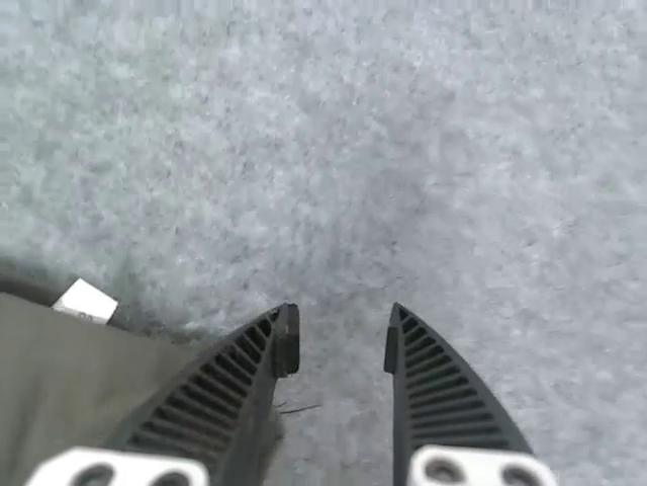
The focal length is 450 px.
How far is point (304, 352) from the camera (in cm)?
18.1
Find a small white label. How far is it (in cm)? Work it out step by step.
Location: (84, 301)
Edges: (65, 292), (108, 319)
Span in the image = √((108 − 65)² + (319 − 292)²) = 51 px
Real span ≈ 1.7 cm
Depth = focal length × real span / span in the image = 450 × 1.7 / 51 = 15.0 cm
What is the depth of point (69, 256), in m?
0.165
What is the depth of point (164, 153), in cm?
18.3
